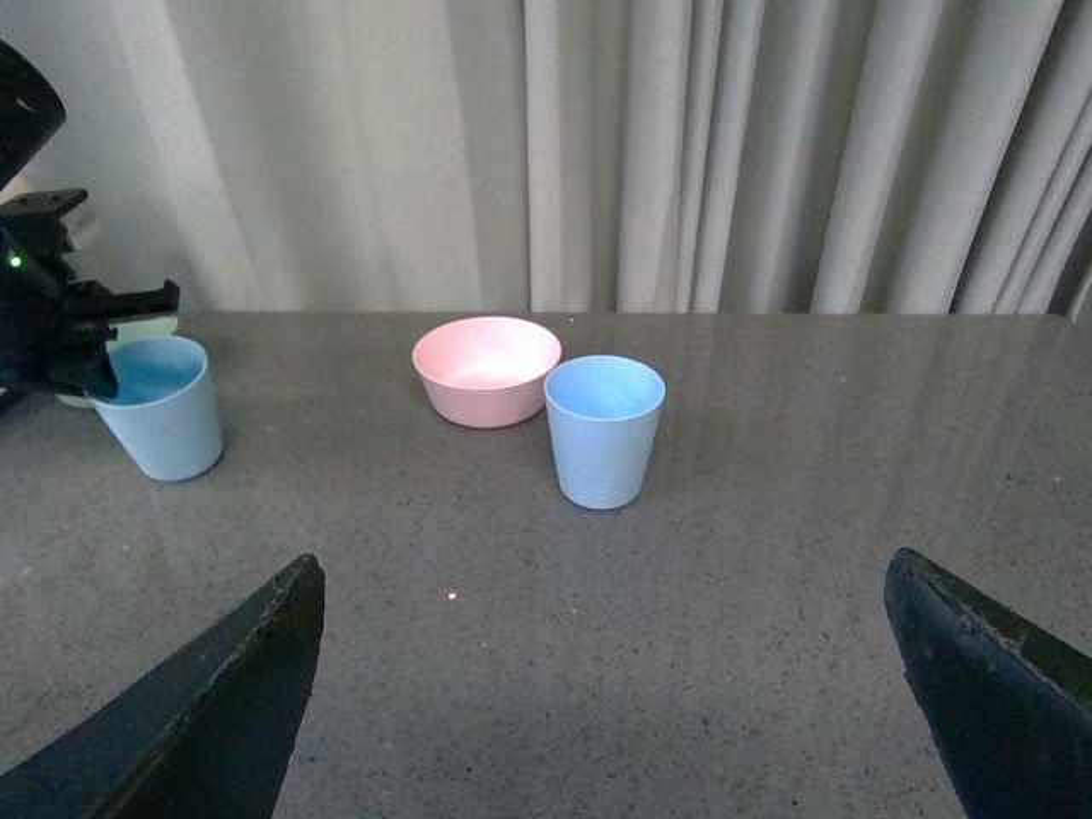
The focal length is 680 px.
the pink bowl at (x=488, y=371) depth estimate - 609 mm
